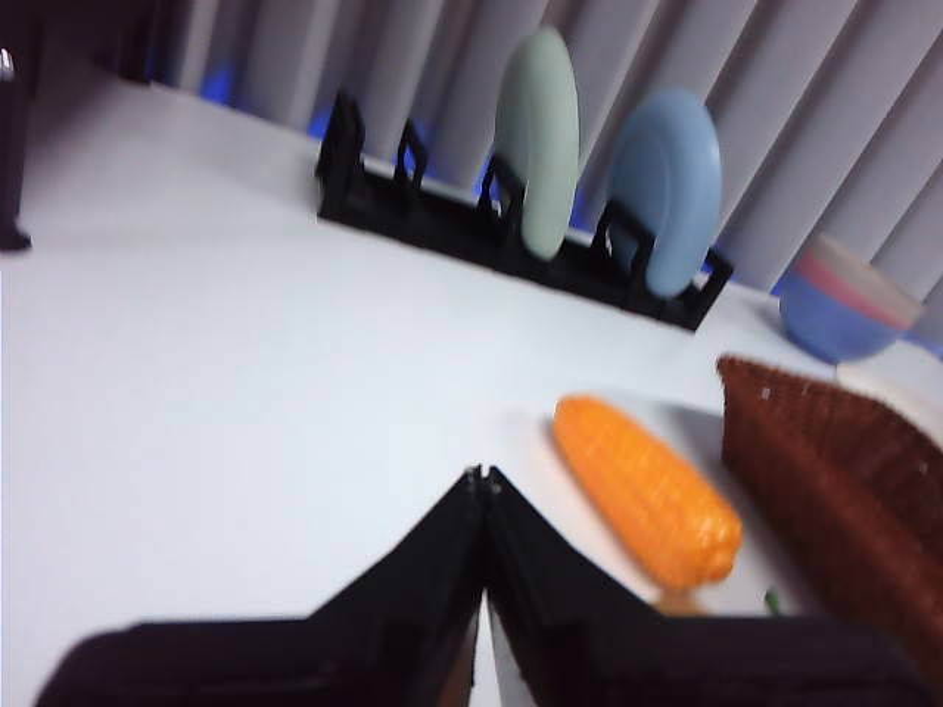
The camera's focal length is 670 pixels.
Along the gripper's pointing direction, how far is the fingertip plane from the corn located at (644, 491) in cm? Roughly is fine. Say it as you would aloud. eighteen centimetres
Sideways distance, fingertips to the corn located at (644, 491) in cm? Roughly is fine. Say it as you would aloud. right by eight centimetres
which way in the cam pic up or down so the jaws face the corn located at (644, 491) down
